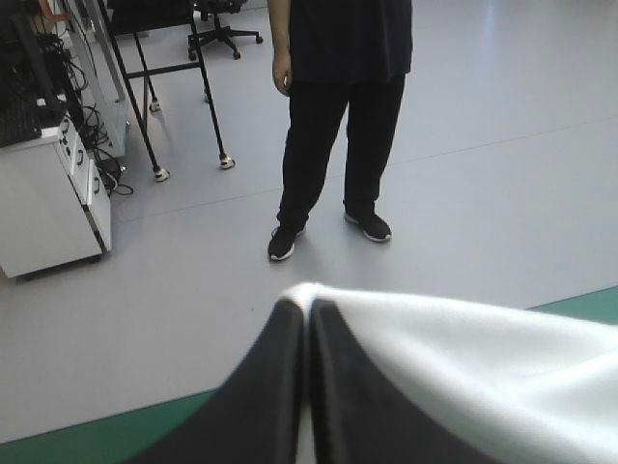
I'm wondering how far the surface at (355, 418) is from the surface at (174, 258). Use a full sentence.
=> Measured point to point, the surface at (174, 258) and the surface at (355, 418) are 2030 millimetres apart.
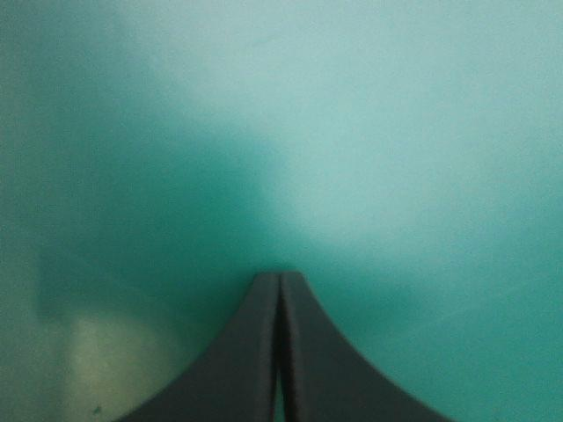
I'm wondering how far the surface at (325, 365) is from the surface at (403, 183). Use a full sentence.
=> Measured point to point, the surface at (403, 183) and the surface at (325, 365) are 61 millimetres apart.
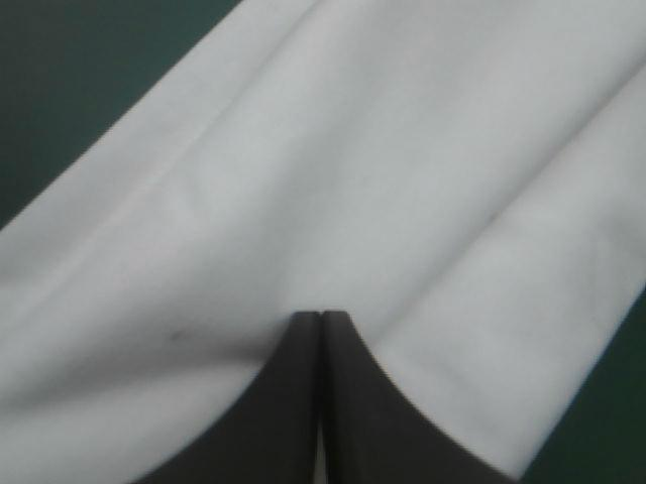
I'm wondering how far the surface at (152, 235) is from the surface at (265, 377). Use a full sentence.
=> Measured point to point, the surface at (265, 377) and the surface at (152, 235) are 44 millimetres apart.
